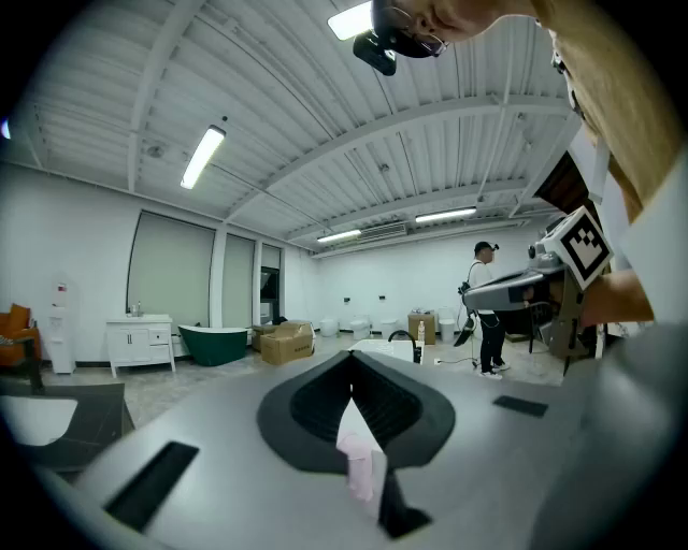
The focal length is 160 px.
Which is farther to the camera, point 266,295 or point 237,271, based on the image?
point 266,295

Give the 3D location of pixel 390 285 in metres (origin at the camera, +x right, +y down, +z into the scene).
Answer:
(1.201, 0.333, 4.446)

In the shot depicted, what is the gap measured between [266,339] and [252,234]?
2.537 metres

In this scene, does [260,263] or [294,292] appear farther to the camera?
[294,292]

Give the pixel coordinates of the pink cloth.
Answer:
(361, 463)

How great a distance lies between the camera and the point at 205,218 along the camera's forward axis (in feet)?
8.494

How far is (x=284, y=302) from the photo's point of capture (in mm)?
4226

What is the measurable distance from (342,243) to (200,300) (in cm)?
395.8

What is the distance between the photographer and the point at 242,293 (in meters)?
3.337

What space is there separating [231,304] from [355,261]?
139.24 inches

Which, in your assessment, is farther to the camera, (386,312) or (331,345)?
(386,312)

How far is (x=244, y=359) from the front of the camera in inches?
96.97

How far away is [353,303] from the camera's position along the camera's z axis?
16.048ft

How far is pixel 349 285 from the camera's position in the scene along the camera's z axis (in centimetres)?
500.2

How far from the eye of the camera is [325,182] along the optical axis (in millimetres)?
2375

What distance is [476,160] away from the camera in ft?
5.683

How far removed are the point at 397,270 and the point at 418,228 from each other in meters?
1.298

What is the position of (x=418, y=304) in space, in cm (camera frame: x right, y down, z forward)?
(186.9, 82.5, 404.8)
